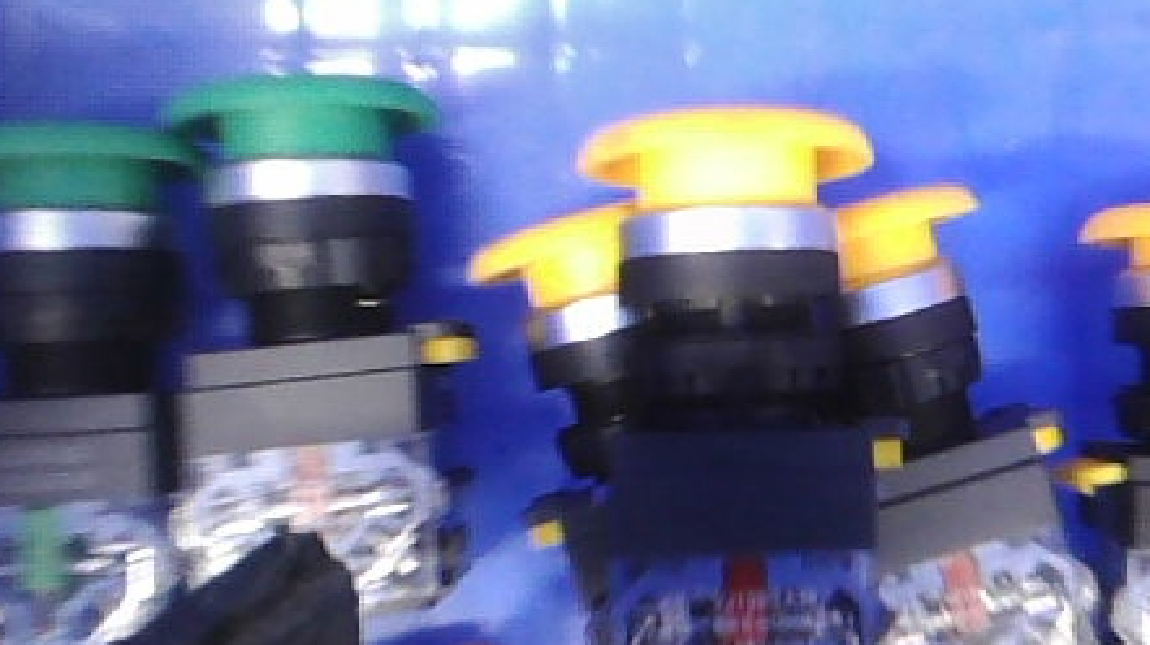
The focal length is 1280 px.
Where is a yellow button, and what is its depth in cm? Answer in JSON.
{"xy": [729, 154], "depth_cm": 15.4}
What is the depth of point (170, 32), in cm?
20.7
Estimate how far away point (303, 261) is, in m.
0.176
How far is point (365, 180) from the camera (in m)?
0.179
